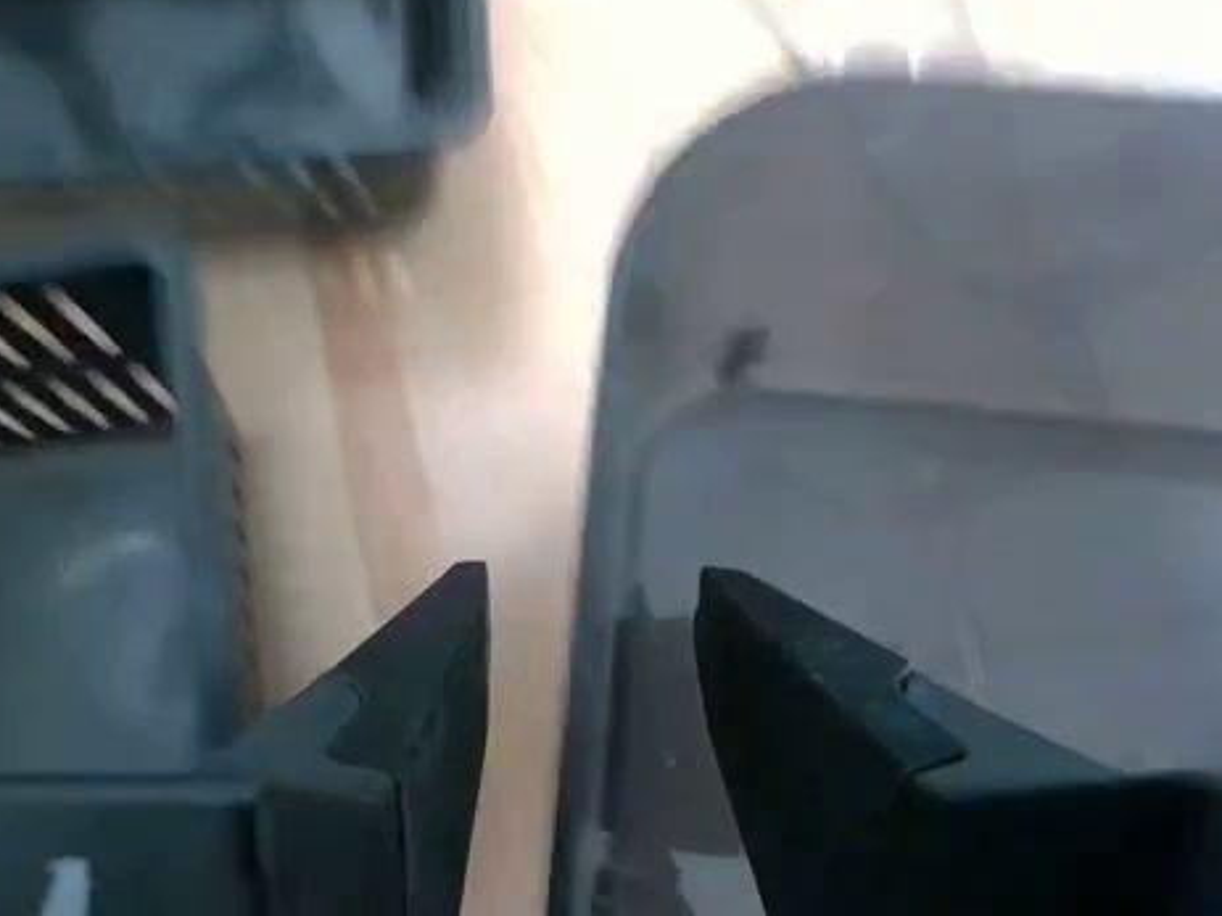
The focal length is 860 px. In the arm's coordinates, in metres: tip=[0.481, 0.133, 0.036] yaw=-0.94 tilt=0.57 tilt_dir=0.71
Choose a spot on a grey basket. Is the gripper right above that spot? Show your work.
Grey basket: at (674, 455)
Going straight down, the gripper lands at: (595, 599)
Error right in the image: about 0.014 m
Error up in the image: about 0.026 m
Image right, in the arm's axes = (cos(yaw), sin(yaw)) = (cos(-0.94), sin(-0.94)) = (0.590, -0.808)
Image up, in the arm's axes = (-sin(yaw), cos(yaw)) = (0.808, 0.590)
Move = error right * image right + error up * image up = 0.014 * (0.590, -0.808) + 0.026 * (0.808, 0.590) = (0.029, 0.004) m
Goal = tip + move = (0.481, 0.133) + (0.029, 0.004) = (0.510, 0.137) m
Distance to move = sqrt(0.029^2 + 0.004^2) = 0.029 m
Lined up (within 0.02 m)? 0.029 >= 0.02, so no
